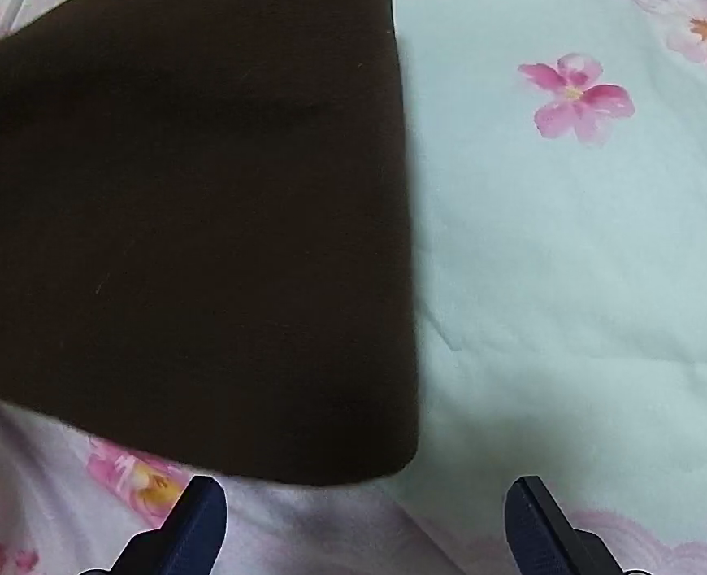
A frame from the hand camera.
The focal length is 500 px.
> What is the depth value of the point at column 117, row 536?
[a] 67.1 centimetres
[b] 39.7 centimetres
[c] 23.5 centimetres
c
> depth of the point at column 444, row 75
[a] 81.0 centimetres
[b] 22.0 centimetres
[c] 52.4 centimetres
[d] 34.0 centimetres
b
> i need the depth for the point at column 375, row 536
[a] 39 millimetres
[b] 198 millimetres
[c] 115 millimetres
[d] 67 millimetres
b
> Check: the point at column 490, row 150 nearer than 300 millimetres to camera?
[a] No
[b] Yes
b
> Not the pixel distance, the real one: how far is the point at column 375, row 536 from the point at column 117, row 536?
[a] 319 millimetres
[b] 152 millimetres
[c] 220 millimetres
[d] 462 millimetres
b
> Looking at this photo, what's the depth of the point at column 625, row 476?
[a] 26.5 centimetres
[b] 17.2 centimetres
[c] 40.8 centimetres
b
